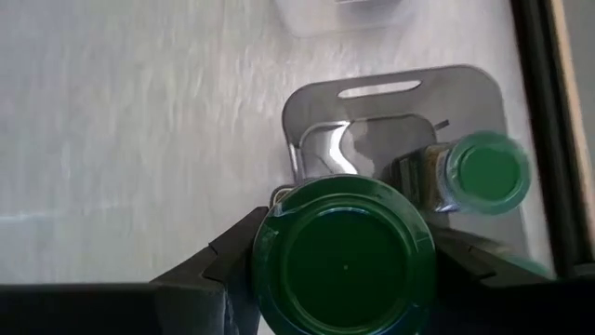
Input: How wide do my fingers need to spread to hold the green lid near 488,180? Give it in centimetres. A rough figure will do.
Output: 4 cm.
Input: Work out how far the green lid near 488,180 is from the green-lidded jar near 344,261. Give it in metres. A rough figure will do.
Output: 0.12 m.
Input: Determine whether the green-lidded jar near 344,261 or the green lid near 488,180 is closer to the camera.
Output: The green-lidded jar.
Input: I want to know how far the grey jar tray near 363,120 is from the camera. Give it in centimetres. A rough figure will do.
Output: 27 cm.
